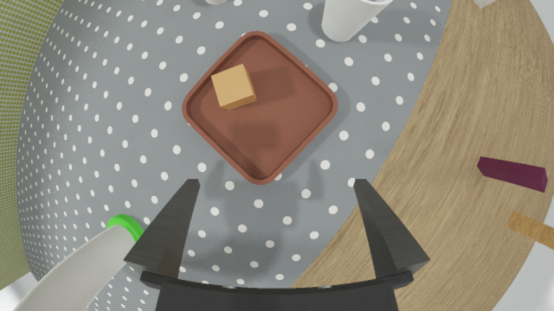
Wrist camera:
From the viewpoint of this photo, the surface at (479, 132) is 106 cm away.
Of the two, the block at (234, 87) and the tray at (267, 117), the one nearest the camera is the block.
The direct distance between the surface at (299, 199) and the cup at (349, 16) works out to 23 cm.
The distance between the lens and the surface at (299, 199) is 27 cm.
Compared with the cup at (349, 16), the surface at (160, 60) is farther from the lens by 8 cm.
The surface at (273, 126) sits 26 cm from the camera.
